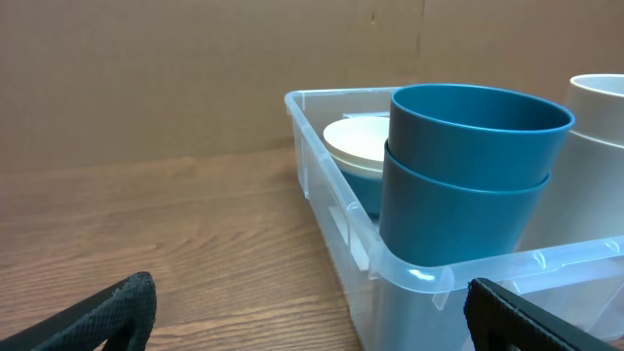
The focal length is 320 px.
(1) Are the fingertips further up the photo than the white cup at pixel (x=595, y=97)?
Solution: No.
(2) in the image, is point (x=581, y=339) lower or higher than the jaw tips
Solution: In the image, point (x=581, y=339) appears lower than the jaw tips.
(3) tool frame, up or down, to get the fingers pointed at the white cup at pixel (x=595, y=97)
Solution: It's up.
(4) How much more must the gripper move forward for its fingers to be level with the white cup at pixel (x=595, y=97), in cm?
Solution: Roughly 13.8 cm ahead of the tips.
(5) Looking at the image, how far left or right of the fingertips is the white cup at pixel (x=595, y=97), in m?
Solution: Should be 0.186 m right.
